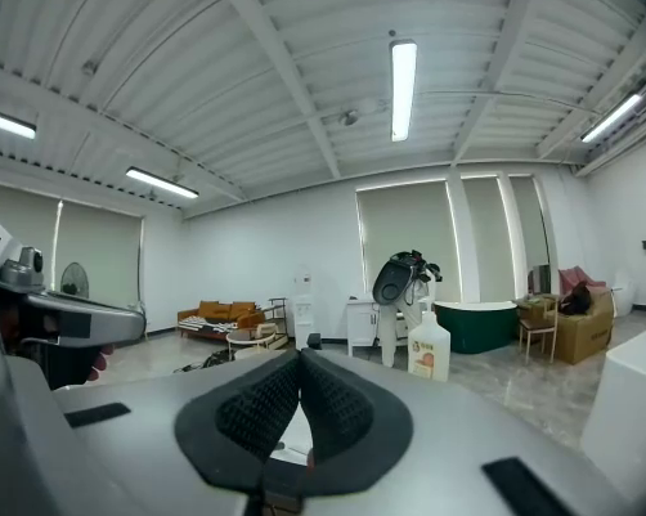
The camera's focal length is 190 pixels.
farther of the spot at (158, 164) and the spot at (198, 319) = The spot at (198, 319).
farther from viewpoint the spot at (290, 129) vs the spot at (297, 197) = The spot at (297, 197).
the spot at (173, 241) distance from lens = 4.04 meters.
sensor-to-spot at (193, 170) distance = 2.56 meters.
